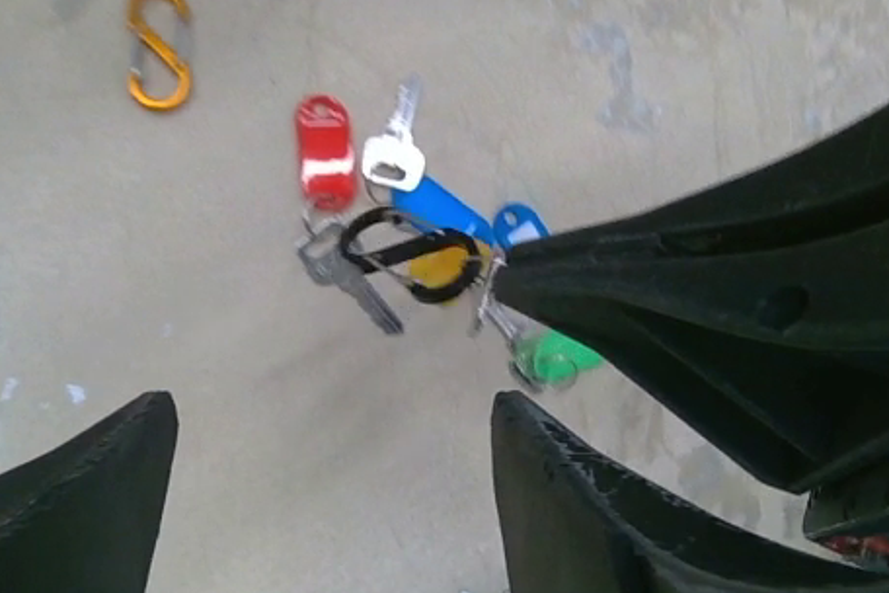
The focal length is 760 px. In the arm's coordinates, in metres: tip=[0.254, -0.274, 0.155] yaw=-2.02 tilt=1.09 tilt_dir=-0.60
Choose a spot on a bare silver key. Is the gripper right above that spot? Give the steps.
Bare silver key: pixel (318, 254)
Going straight down, the gripper lands at: (241, 436)
Gap right in the image ≈ 0.028 m
Gap up in the image ≈ 0.071 m
Image right, in the arm's axes = (cos(yaw), sin(yaw)) = (cos(-2.02), sin(-2.02)) = (-0.434, -0.901)
Image up, in the arm's axes = (-sin(yaw), cos(yaw)) = (0.901, -0.434)
Move = gap right × image right + gap up × image up = 0.028 × (-0.434, -0.901) + 0.071 × (0.901, -0.434) = (0.052, -0.056) m
New position = tip + move = (0.254, -0.274) + (0.052, -0.056) = (0.306, -0.330) m
Distance to move = √(0.052² + (-0.056)²) = 0.076 m
Lined up (within 0.02 m)? 0.076 ≥ 0.02, so no
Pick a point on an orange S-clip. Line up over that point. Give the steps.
Orange S-clip: pixel (145, 39)
Going straight down, the gripper lands at: (241, 436)
Gap right in the image ≈ -0.044 m
Gap up in the image ≈ 0.149 m
Image right, in the arm's axes = (cos(yaw), sin(yaw)) = (cos(-2.02), sin(-2.02)) = (-0.434, -0.901)
Image up, in the arm's axes = (-sin(yaw), cos(yaw)) = (0.901, -0.434)
Move = gap right × image right + gap up × image up = -0.044 × (-0.434, -0.901) + 0.149 × (0.901, -0.434) = (0.153, -0.025) m
New position = tip + move = (0.254, -0.274) + (0.153, -0.025) = (0.407, -0.299) m
Distance to move = √(0.153² + (-0.025)²) = 0.155 m
Already lined up (within 0.02 m)? 0.155 ≥ 0.02, so no
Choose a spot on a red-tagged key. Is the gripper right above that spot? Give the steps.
Red-tagged key: pixel (322, 127)
Going straight down, the gripper lands at: (241, 436)
Gap right in the image ≈ 0.028 m
Gap up in the image ≈ 0.122 m
Image right, in the arm's axes = (cos(yaw), sin(yaw)) = (cos(-2.02), sin(-2.02)) = (-0.434, -0.901)
Image up, in the arm's axes = (-sin(yaw), cos(yaw)) = (0.901, -0.434)
Move = gap right × image right + gap up × image up = 0.028 × (-0.434, -0.901) + 0.122 × (0.901, -0.434) = (0.098, -0.078) m
New position = tip + move = (0.254, -0.274) + (0.098, -0.078) = (0.352, -0.352) m
Distance to move = √(0.098² + (-0.078)²) = 0.125 m
Lined up (within 0.02 m)? 0.125 ≥ 0.02, so no
